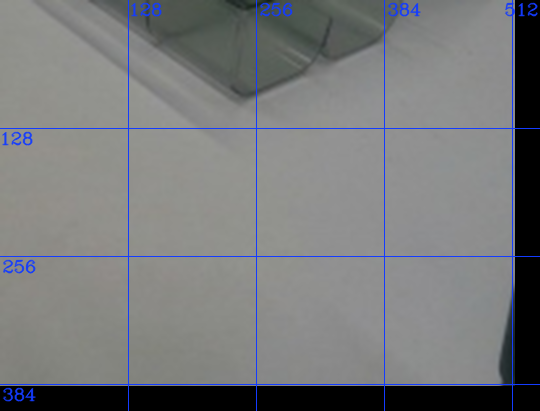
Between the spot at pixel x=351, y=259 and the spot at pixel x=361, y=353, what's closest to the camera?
the spot at pixel x=361, y=353
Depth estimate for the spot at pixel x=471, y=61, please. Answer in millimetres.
about 322 mm
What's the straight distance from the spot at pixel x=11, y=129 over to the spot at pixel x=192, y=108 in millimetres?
about 76 mm
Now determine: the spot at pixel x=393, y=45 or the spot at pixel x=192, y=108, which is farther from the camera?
the spot at pixel x=393, y=45
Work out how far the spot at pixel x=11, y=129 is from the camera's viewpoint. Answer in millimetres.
about 217 mm
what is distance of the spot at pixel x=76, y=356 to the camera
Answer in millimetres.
about 151 mm
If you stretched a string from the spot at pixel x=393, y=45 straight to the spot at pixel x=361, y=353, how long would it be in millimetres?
about 200 mm
